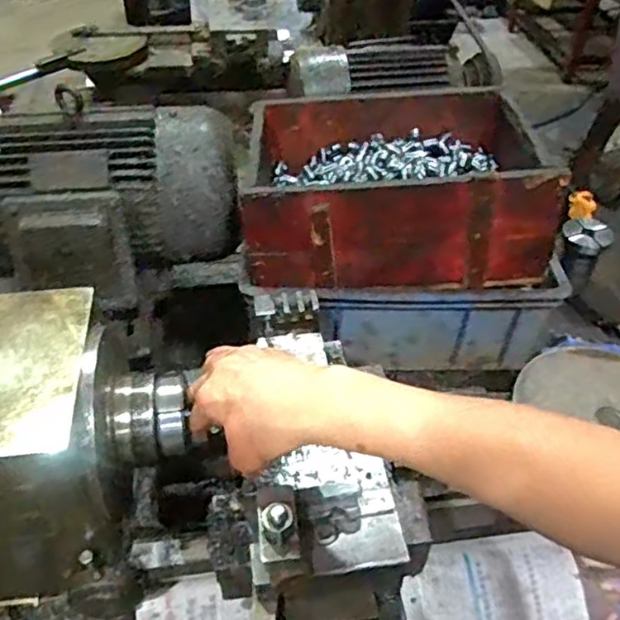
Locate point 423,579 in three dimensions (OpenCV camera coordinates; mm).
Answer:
(110, 260, 591)

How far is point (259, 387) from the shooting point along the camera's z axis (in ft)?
1.327

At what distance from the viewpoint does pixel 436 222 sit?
2.222 feet

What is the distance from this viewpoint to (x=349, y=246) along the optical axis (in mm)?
700

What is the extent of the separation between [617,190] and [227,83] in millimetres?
1609

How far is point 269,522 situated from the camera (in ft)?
1.301

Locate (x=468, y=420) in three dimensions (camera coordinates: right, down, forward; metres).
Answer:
(0.090, 0.062, 0.347)

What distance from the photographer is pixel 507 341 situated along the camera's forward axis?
796 millimetres

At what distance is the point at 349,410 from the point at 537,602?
1.200 ft

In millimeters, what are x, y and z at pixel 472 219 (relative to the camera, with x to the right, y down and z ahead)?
(180, -100, 681)

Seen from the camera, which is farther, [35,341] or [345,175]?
[345,175]

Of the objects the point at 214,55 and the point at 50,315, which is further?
the point at 214,55

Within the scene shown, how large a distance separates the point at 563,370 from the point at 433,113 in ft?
1.305

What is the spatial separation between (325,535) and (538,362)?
319mm

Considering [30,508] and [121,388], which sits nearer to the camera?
[30,508]

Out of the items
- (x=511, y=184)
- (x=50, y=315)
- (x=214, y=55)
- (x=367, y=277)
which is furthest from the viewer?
(x=214, y=55)

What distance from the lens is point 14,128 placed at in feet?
2.308

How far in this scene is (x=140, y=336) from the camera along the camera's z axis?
75.3 centimetres

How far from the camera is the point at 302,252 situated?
0.707m

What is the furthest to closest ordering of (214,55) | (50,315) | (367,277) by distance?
(214,55)
(367,277)
(50,315)

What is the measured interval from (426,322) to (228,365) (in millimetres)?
405

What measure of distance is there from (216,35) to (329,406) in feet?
3.350

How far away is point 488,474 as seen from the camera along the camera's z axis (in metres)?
0.336
